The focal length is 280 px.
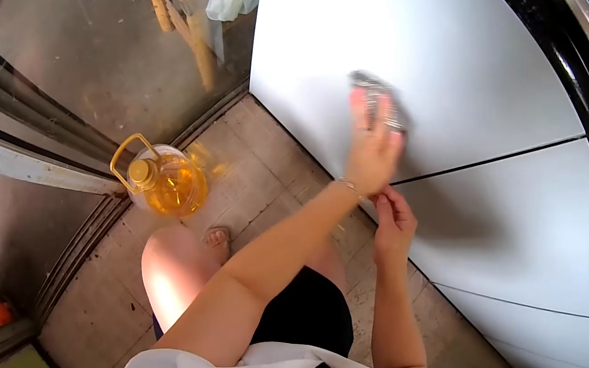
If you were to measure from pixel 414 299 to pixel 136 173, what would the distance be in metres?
0.915

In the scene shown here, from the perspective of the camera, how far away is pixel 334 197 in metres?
0.351

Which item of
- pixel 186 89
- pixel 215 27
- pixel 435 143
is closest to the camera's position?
pixel 435 143

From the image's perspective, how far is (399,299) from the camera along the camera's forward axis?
34.8 centimetres

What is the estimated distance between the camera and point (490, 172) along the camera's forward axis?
0.314 metres

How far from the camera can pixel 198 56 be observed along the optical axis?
699mm

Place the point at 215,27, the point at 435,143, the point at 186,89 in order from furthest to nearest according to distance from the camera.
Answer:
the point at 186,89, the point at 215,27, the point at 435,143

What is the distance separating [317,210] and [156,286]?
0.257m

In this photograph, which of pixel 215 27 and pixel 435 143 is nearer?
pixel 435 143

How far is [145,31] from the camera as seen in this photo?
82.6 centimetres

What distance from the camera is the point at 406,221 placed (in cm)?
35.2

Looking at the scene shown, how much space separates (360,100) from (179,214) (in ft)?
1.991

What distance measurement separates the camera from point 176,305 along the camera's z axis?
333 millimetres

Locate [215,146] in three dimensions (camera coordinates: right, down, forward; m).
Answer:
(-0.243, -0.113, 0.819)

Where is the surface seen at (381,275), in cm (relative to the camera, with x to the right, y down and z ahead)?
(12.1, 13.0, 36.1)

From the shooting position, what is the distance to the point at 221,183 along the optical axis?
80.8cm

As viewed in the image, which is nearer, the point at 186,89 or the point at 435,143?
the point at 435,143

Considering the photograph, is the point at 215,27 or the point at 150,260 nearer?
the point at 150,260

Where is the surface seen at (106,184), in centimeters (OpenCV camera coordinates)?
(-47.3, 0.4, 57.3)

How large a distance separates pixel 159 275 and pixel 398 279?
1.082 feet

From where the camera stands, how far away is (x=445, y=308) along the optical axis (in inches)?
35.08

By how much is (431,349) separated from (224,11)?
4.248ft

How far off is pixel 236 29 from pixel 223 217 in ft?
1.713
